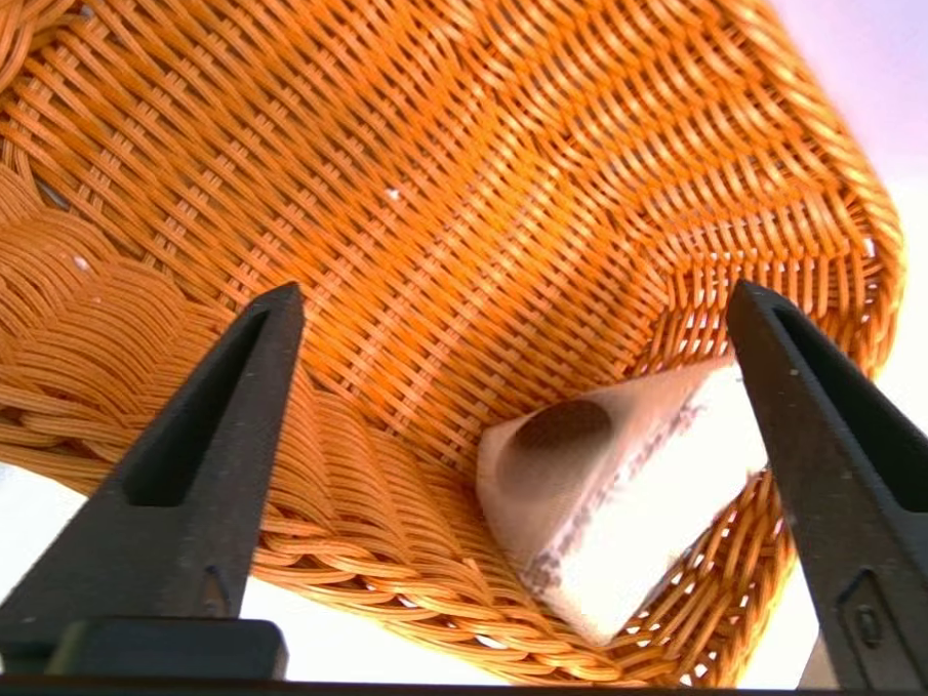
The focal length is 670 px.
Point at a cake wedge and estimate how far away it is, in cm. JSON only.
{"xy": [615, 490], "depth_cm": 18.0}
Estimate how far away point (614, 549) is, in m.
0.179
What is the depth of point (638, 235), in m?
0.265
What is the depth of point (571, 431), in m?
0.211
